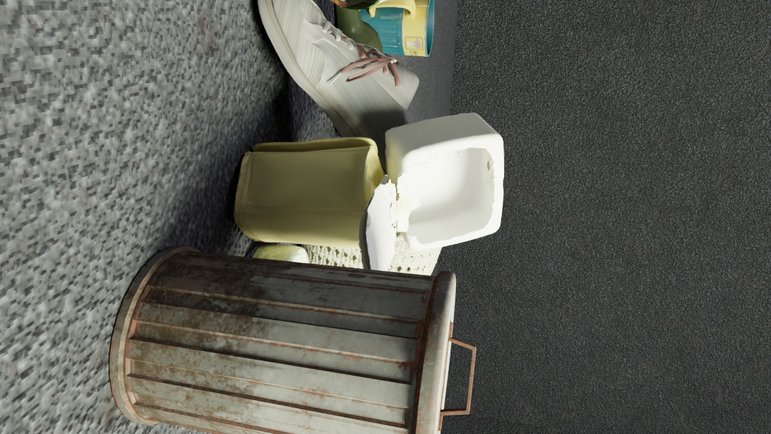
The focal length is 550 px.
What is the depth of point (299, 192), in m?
0.458
